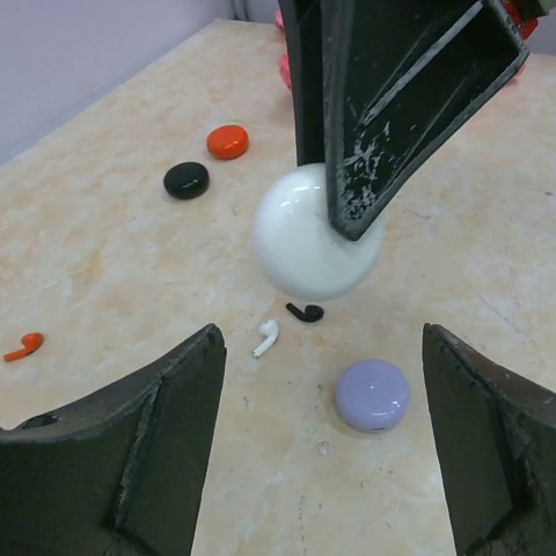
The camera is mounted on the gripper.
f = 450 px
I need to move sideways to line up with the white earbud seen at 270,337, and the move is 4 cm to the left.
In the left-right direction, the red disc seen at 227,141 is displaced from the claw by 11 cm to the left.
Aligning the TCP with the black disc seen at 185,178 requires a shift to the left.
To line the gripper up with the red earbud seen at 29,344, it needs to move 24 cm to the left.
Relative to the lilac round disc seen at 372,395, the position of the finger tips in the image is higher.
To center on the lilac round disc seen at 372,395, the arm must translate right.
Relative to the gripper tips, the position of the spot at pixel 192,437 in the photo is lower.
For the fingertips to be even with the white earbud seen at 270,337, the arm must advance 11 cm.
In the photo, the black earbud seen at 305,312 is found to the left of the gripper.
